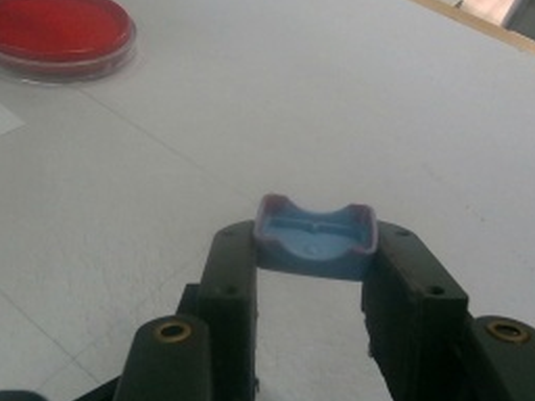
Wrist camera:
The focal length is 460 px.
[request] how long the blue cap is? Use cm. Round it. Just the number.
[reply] 2
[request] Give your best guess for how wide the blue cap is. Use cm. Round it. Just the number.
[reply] 1
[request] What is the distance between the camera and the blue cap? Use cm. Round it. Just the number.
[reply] 9
